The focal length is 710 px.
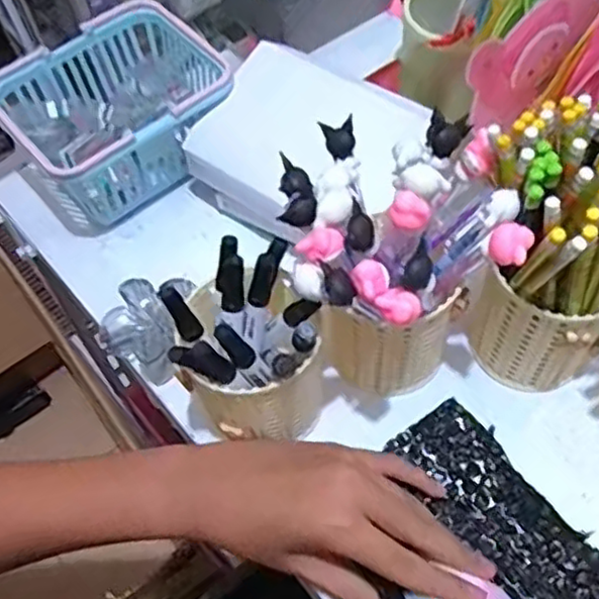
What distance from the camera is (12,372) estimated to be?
83.2 cm

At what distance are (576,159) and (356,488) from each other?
0.673 ft

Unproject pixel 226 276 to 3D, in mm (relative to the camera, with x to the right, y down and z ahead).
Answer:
(-41, -13, 402)

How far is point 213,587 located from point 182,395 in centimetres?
27.0

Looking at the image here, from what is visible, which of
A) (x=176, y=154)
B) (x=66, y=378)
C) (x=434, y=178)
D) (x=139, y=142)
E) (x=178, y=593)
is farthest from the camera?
(x=66, y=378)

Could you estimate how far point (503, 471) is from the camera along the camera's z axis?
1.437ft

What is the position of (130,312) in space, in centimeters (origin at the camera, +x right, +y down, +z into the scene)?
(-11.6, 1.0, 49.3)

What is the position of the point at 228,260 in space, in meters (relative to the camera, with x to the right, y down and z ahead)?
(-0.039, -0.021, 0.396)

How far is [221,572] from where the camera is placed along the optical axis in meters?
0.666

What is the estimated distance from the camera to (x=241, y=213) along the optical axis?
0.581 meters

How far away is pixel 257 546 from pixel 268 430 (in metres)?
0.074

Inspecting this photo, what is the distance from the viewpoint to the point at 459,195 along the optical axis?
42.9 cm

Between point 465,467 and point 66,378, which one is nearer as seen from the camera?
point 465,467

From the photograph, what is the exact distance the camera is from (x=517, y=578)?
0.416m

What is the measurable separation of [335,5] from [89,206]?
26.4 centimetres

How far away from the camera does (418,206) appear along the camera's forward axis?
353 millimetres

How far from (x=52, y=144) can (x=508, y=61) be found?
343mm

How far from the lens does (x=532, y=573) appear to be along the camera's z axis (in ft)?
1.361

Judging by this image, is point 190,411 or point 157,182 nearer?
point 190,411

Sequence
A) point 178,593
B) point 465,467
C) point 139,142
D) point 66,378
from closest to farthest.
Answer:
point 465,467 < point 139,142 < point 178,593 < point 66,378

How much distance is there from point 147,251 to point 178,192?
55 millimetres

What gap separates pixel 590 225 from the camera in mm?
336

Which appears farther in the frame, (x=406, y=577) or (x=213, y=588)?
(x=213, y=588)
